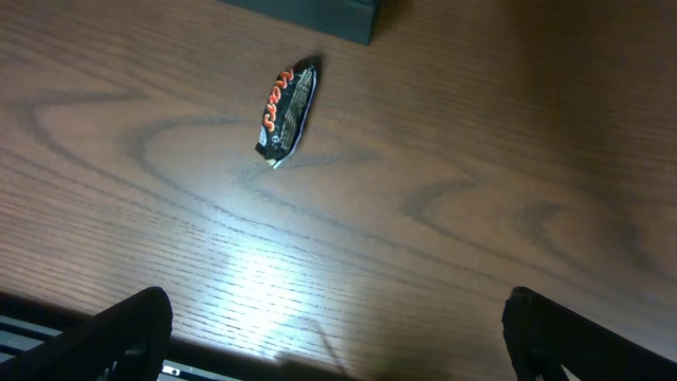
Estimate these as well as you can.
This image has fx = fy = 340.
For the dark chocolate bar, the width is 3.3 cm.
The estimate for the length of the dark chocolate bar is 8.6 cm.
